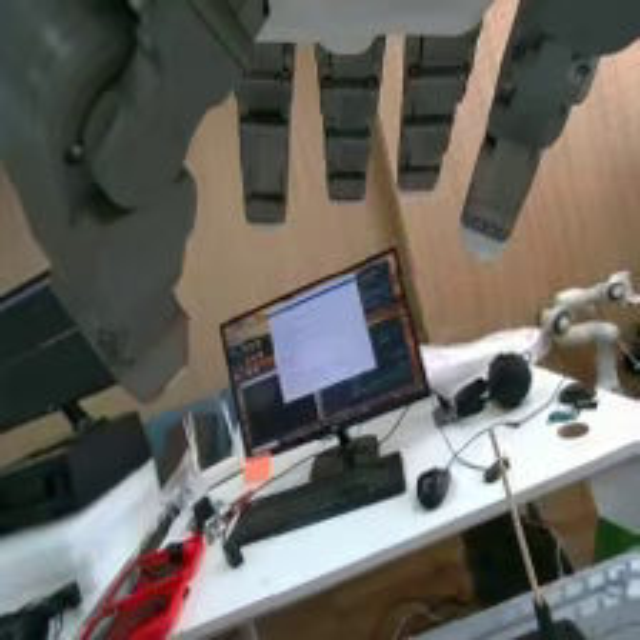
What's the end-to-end length of the monitor @ (x=335, y=355)?
Answer:
About 53.1 centimetres
What's the distance to the keyboard from the camera position?
Answer:
About 90.9 centimetres
